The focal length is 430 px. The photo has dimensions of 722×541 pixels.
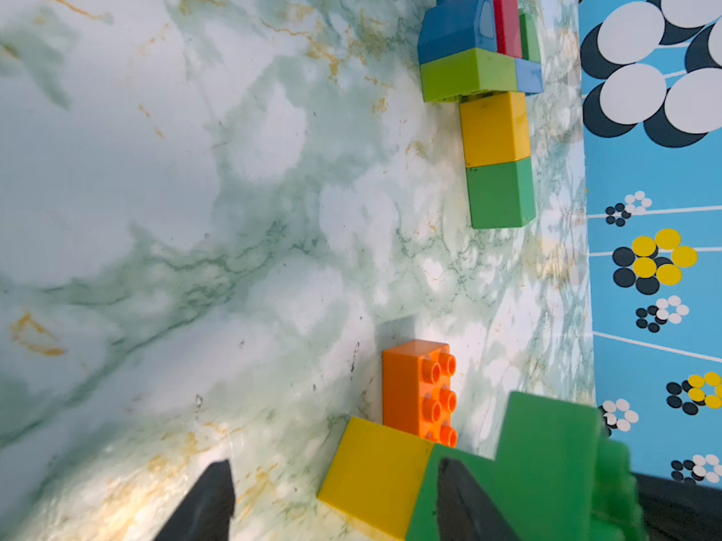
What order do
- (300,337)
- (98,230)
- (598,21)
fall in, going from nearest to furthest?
(98,230) → (300,337) → (598,21)

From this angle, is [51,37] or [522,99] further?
[522,99]

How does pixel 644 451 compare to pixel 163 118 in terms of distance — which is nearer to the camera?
pixel 163 118

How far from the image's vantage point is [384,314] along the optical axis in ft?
0.67

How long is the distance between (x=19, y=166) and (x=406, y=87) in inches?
6.93

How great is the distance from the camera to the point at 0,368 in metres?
0.08

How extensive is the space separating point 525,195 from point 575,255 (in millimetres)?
317

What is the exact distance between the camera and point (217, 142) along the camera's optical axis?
0.13 meters

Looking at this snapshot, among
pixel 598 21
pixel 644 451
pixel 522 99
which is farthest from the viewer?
pixel 644 451

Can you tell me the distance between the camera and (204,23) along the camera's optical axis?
0.396 feet

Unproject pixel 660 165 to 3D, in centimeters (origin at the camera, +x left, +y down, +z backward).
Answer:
(-40.5, -13.7, -61.2)

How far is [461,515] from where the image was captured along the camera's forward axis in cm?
8.3

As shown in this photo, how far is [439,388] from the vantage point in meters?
0.20

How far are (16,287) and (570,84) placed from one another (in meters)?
0.59

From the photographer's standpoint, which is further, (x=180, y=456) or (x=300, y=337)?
(x=300, y=337)

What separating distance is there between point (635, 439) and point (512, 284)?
495 millimetres

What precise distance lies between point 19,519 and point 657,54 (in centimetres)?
76.0

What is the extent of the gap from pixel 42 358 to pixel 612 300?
727mm

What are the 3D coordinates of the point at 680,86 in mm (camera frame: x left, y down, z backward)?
(-417, -229, -585)

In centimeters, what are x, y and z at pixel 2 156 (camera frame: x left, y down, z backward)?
(7.6, -2.3, -8.3)

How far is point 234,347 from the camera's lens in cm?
13.4

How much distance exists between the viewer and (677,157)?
23.63 inches

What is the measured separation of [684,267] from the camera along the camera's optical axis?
2.023 feet
